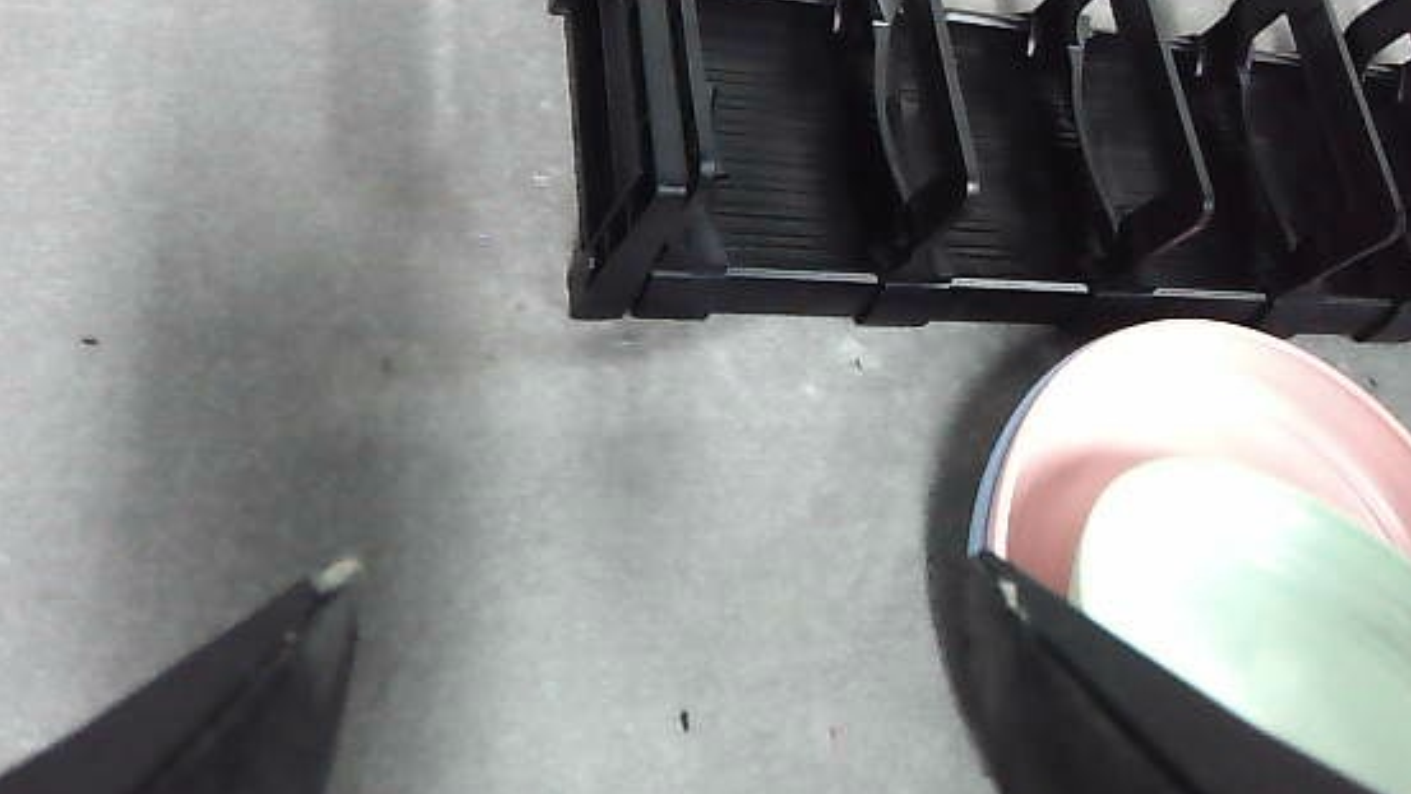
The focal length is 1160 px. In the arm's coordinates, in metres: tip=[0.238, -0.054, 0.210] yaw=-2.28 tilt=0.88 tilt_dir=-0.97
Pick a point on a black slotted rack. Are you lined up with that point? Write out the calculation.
Black slotted rack: pixel (1024, 164)
Where the gripper would land, going straight down: (436, 785)
Gap right in the picture ~ 0.181 m
Gap up in the picture ~ 0.203 m
Picture right, in the arm's axes = (cos(yaw), sin(yaw)) = (cos(-2.28), sin(-2.28)) = (-0.651, -0.759)
Picture up, in the arm's axes = (-sin(yaw), cos(yaw)) = (0.759, -0.651)
Move = gap right * picture right + gap up * picture up = 0.181 * (-0.651, -0.759) + 0.203 * (0.759, -0.651) = (0.036, -0.270) m
Target = tip + move = (0.238, -0.054) + (0.036, -0.270) = (0.274, -0.324) m
Distance to move = sqrt(0.036**2 + (-0.270)**2) = 0.272 m
Lined up (within 0.02 m)? 0.272 >= 0.02, so no
